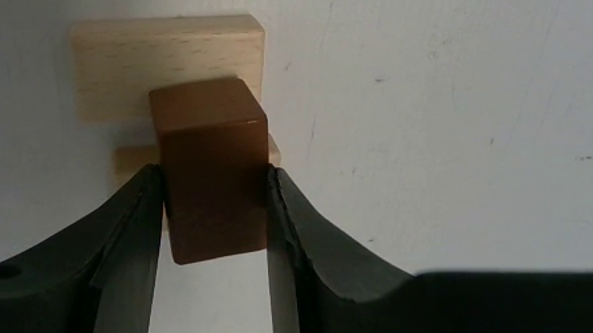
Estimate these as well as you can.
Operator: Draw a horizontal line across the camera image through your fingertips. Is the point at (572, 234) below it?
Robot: Yes.
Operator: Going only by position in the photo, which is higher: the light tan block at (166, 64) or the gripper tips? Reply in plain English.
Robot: The light tan block at (166, 64) is higher in the photo.
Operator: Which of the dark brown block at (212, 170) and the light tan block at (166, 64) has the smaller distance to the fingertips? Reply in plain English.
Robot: The answer is the dark brown block.
